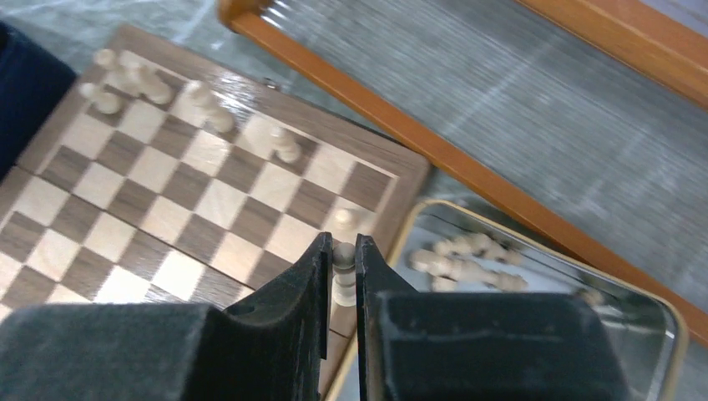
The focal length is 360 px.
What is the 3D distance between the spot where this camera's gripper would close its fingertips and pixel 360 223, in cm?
11.8

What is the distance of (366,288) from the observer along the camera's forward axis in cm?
8.9

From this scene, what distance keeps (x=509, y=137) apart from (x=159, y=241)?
290 millimetres

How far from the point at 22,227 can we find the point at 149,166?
102 millimetres

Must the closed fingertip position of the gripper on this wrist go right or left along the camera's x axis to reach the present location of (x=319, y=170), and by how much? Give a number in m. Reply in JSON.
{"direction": "left", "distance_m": 0.026}

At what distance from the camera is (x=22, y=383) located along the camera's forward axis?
1.19 inches

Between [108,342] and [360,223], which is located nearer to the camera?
[108,342]

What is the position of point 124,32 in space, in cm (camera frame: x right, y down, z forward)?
(-20.1, -14.1, 30.5)

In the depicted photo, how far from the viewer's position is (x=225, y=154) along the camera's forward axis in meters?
0.280

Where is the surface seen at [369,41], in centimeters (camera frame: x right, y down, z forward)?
(0.8, -14.1, 32.4)

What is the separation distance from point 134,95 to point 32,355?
0.318m

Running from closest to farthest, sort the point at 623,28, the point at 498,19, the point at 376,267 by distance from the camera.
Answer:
1. the point at 376,267
2. the point at 623,28
3. the point at 498,19

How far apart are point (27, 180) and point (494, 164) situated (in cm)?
36.9

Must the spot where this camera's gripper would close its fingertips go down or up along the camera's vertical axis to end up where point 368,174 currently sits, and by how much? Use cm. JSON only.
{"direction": "up", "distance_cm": 3.7}

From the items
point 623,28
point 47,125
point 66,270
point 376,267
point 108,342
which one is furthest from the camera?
point 47,125

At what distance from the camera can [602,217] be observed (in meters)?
0.291

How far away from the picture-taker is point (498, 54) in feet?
1.059

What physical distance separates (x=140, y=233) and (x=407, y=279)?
0.203 metres

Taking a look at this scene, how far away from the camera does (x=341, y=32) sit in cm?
32.6

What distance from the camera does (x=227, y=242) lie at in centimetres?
26.5

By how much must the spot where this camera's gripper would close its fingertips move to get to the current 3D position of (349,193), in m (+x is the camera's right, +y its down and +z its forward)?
(-0.003, -0.023, 0.123)

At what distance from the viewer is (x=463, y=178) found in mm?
277

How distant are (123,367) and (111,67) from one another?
31.5 cm

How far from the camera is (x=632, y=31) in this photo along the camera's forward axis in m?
0.234

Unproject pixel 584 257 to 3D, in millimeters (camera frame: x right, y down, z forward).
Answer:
(161, 43, 260)

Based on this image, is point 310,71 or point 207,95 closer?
point 207,95

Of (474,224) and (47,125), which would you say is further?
(47,125)
